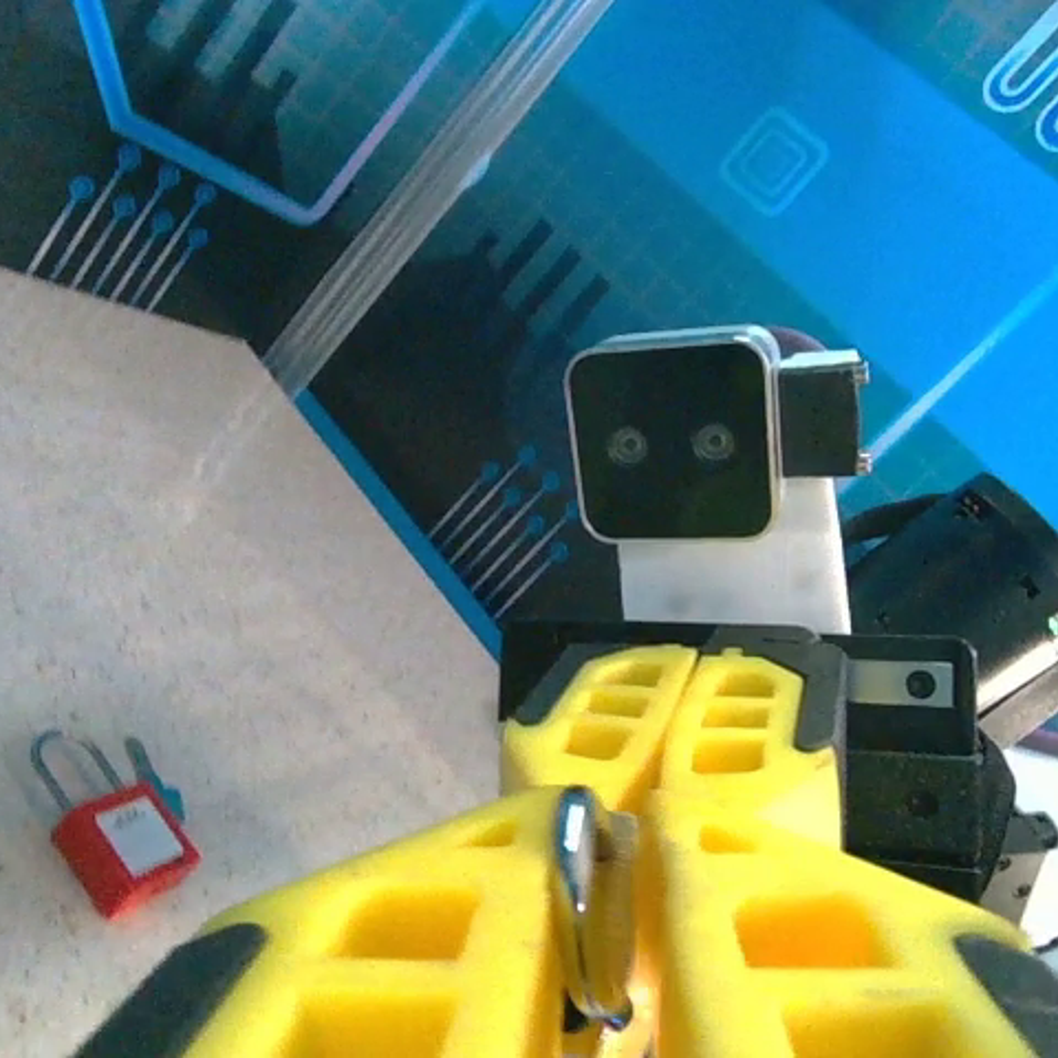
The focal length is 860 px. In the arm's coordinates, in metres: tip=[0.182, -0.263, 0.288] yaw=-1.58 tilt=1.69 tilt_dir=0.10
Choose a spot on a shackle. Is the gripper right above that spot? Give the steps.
Shackle: at (587, 893)
Spot straight below the gripper: (606, 843)
Gap right in the picture: about -0.004 m
Gap up in the picture: about -0.012 m
Picture right, in the arm's axes = (cos(yaw), sin(yaw)) = (cos(-1.58), sin(-1.58)) = (-0.009, -1.000)
Picture up, in the arm's axes = (-sin(yaw), cos(yaw)) = (1.000, -0.009)
Move = gap right * picture right + gap up * picture up = -0.004 * (-0.009, -1.000) + (-0.012) * (1.000, -0.009) = (-0.012, 0.004) m
Goal = tip + move = (0.182, -0.263) + (-0.012, 0.004) = (0.170, -0.259) m
Distance to move = sqrt((-0.012)^2 + 0.004^2) = 0.013 m
Lined up (within 0.02 m)? 0.013 < 0.02, so yes
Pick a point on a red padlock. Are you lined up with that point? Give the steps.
Red padlock: at (117, 843)
Spot straight below the gripper: (606, 843)
Gap right in the picture: about -0.034 m
Gap up in the picture: about 0.212 m
Picture right, in the arm's axes = (cos(yaw), sin(yaw)) = (cos(-1.58), sin(-1.58)) = (-0.009, -1.000)
Picture up, in the arm's axes = (-sin(yaw), cos(yaw)) = (1.000, -0.009)
Move = gap right * picture right + gap up * picture up = -0.034 * (-0.009, -1.000) + 0.212 * (1.000, -0.009) = (0.212, 0.032) m
Goal = tip + move = (0.182, -0.263) + (0.212, 0.032) = (0.394, -0.231) m
Distance to move = sqrt(0.212^2 + 0.032^2) = 0.214 m
Lined up (within 0.02 m)? 0.214 >= 0.02, so no
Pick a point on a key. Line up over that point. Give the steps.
Key: at (148, 774)
Spot straight below the gripper: (606, 843)
Gap right in the picture: about -0.043 m
Gap up in the picture: about 0.272 m
Picture right, in the arm's axes = (cos(yaw), sin(yaw)) = (cos(-1.58), sin(-1.58)) = (-0.009, -1.000)
Picture up, in the arm's axes = (-sin(yaw), cos(yaw)) = (1.000, -0.009)
Move = gap right * picture right + gap up * picture up = -0.043 * (-0.009, -1.000) + 0.272 * (1.000, -0.009) = (0.272, 0.041) m
Goal = tip + move = (0.182, -0.263) + (0.272, 0.041) = (0.454, -0.222) m
Distance to move = sqrt(0.272^2 + 0.041^2) = 0.275 m
Lined up before moving (within 0.02 m)? 0.275 >= 0.02, so no
